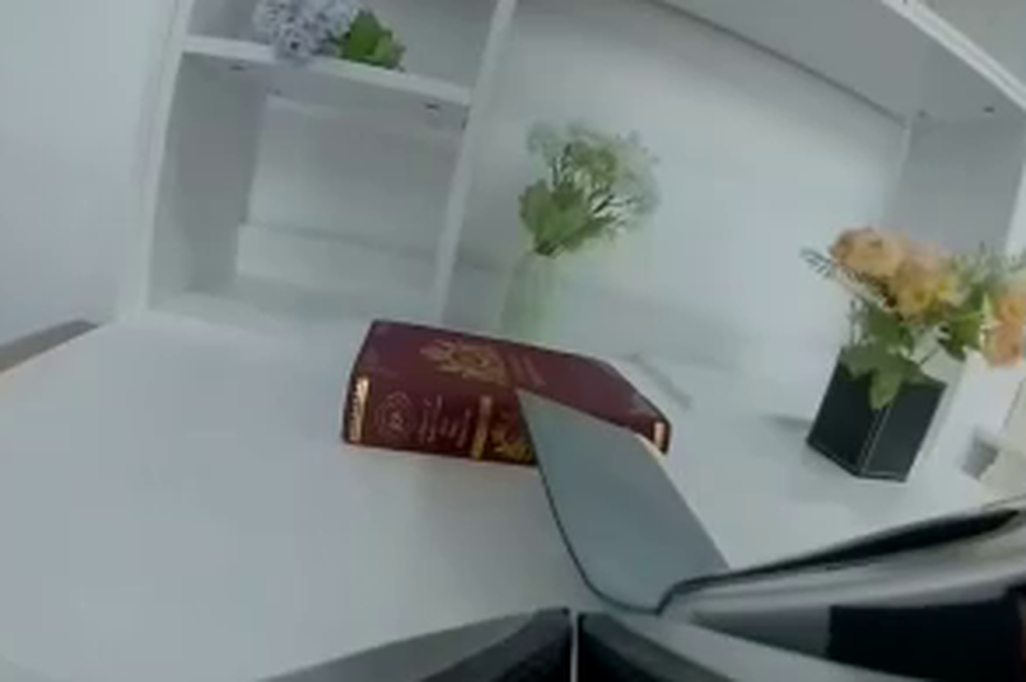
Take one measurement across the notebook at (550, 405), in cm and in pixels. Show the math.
Actual size ≈ 22.0 cm
Endpoints: (347, 381), (667, 420)
Size in the image = √((667 − 347)² + (420 − 381)²) = 322 px
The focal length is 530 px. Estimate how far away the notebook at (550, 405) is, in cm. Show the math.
Depth = focal length × actual size / size in the image = 530 × 22.0 / 322 = 36.2 cm
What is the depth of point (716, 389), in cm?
69.4
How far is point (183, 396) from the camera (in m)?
0.307
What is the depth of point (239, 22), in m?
0.430
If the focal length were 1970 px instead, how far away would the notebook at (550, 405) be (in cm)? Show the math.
Depth = focal length × actual size / size in the image = 1970 × 22.0 / 322 = 134.6 cm
